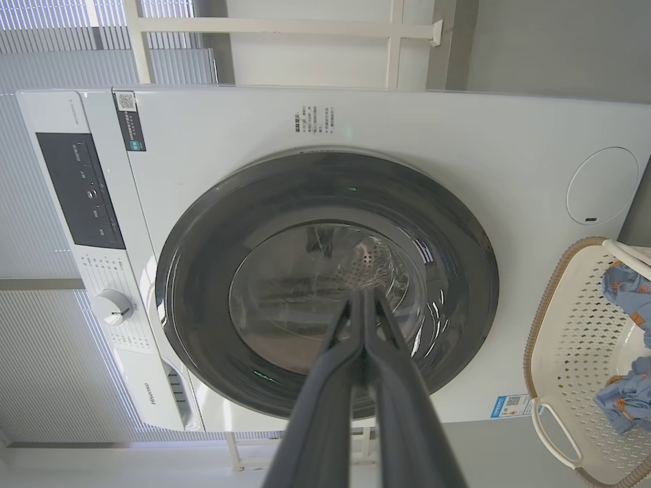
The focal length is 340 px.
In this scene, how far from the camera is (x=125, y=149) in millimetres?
398

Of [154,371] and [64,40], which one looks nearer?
[154,371]

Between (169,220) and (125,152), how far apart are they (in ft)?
0.296

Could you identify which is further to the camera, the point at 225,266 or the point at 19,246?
the point at 19,246

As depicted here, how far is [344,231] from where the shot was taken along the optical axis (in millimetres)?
478

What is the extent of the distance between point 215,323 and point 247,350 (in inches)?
2.91

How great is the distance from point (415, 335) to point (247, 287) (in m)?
0.259

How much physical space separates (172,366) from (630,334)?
2.292ft

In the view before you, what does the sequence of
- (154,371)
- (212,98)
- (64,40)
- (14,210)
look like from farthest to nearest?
(14,210), (64,40), (154,371), (212,98)

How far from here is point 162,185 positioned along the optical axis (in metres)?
0.414

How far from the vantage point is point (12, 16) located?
99.9 cm

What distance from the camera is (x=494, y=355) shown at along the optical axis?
1.803ft

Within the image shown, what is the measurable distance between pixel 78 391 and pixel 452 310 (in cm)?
193.4

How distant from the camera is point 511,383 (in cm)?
58.3

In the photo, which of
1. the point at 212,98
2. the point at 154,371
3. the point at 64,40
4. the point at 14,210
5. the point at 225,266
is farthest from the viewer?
the point at 14,210

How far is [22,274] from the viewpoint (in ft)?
4.657

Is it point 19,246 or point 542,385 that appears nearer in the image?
point 542,385

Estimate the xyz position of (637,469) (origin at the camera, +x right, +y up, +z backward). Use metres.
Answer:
(0.316, -0.230, -0.309)

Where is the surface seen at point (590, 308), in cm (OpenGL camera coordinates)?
(38.1, -9.4, -46.0)

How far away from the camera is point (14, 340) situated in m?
1.541

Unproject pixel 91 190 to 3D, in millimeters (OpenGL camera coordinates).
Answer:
(-282, 64, -426)

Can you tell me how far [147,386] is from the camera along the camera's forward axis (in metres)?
0.580

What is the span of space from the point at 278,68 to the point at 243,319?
91.9 cm
